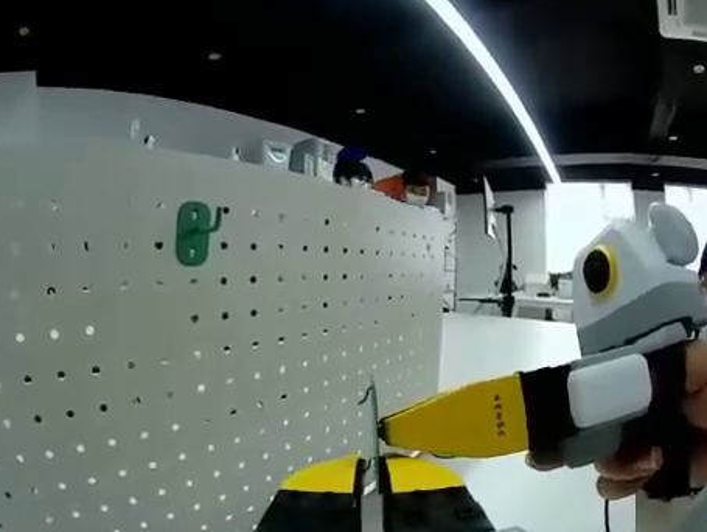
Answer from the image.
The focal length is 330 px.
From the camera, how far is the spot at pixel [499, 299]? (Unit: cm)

The depth is 206.8 cm.

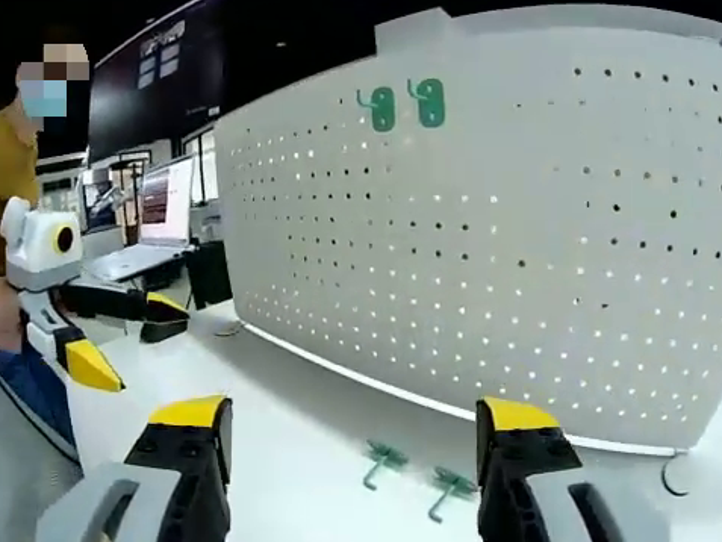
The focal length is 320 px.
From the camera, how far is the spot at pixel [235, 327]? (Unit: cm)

The depth is 55.9 cm.

